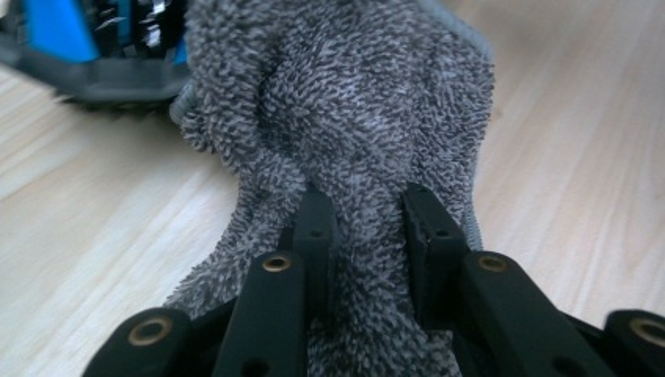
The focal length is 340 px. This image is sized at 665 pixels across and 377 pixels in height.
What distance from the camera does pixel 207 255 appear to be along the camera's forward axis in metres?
0.11

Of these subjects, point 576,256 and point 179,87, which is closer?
point 179,87

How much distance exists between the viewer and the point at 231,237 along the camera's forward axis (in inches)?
3.64

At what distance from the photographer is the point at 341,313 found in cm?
7.9

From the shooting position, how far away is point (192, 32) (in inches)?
2.96

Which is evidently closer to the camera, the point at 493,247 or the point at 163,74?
the point at 163,74

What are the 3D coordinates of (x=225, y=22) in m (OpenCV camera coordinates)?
(-0.024, -0.037, 0.076)

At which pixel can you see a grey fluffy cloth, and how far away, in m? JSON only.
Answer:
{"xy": [345, 101], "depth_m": 0.085}

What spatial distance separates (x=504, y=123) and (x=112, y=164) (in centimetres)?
15.7

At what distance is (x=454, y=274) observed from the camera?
0.07m

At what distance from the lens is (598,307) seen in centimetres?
13.3

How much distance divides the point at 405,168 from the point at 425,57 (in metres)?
0.03

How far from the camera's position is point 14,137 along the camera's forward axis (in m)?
0.11

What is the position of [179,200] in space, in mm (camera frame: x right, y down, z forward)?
(-52, 4, 116)

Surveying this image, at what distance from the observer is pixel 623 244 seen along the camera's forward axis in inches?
5.66

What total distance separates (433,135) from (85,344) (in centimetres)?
11.8

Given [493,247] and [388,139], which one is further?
[493,247]

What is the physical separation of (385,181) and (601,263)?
0.12 m
